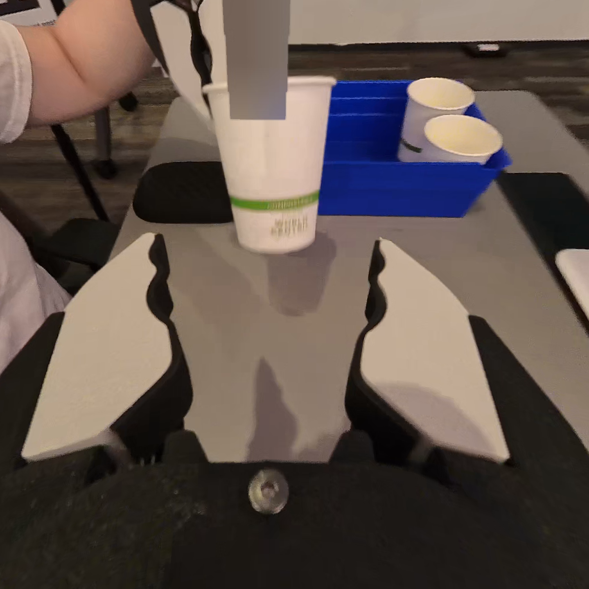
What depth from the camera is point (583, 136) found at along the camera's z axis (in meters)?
1.878

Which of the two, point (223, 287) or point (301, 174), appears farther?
point (223, 287)

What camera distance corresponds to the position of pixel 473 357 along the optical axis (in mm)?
81

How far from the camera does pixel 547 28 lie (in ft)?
7.960

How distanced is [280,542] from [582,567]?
1.64 inches

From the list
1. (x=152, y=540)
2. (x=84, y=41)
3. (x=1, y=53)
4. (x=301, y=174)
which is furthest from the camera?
(x=84, y=41)

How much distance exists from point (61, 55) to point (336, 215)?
39.0 centimetres

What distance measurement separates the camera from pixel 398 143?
576 mm

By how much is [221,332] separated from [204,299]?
0.165 ft

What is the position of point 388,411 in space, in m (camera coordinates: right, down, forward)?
(0.018, 0.022, 0.069)

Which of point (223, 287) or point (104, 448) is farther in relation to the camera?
point (223, 287)

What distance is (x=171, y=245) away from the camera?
0.445m

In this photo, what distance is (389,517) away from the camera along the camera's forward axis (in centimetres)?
5.1

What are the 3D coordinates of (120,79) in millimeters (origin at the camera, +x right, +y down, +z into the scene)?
(-209, -258, 355)

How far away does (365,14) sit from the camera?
89.53 inches

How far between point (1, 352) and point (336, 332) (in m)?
0.348

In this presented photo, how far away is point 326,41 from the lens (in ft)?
7.890

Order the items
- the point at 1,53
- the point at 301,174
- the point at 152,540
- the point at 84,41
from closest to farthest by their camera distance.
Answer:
the point at 152,540 < the point at 301,174 < the point at 1,53 < the point at 84,41

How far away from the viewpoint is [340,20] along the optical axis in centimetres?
229.9

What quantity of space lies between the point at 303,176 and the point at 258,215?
0.042 m

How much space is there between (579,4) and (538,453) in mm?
3673

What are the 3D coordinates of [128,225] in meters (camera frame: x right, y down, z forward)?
(-0.246, -0.104, 0.462)

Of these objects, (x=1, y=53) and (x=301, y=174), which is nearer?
(x=301, y=174)
